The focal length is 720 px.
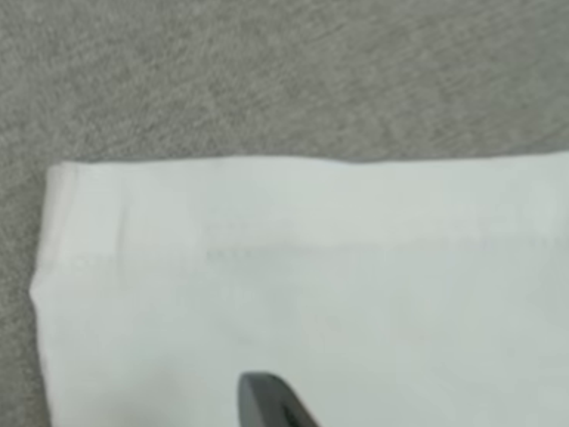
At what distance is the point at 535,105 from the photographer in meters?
0.175

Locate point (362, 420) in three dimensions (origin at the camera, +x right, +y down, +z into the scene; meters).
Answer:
(0.015, 0.039, 0.140)

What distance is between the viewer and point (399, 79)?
16.6cm

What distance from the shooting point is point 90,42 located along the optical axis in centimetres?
14.7

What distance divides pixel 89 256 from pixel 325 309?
46 mm

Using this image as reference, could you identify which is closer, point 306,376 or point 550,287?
point 306,376

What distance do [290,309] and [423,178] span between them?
4.0cm

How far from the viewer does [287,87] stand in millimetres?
157

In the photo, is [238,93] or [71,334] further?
[238,93]

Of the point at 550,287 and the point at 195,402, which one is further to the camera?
the point at 550,287

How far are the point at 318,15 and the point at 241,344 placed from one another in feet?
0.238

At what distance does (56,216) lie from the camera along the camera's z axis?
5.20 inches

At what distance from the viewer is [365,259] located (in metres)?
0.149

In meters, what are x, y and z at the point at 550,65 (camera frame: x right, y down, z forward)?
(0.056, -0.030, 0.179)

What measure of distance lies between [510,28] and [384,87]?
34mm

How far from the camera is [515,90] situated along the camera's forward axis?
0.571ft

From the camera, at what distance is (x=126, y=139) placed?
0.142 meters

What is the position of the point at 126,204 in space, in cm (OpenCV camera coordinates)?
(-2.9, -0.2, 13.6)

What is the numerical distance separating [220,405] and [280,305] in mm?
22

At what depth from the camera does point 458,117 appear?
0.167 m

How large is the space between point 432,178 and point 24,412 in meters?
0.094
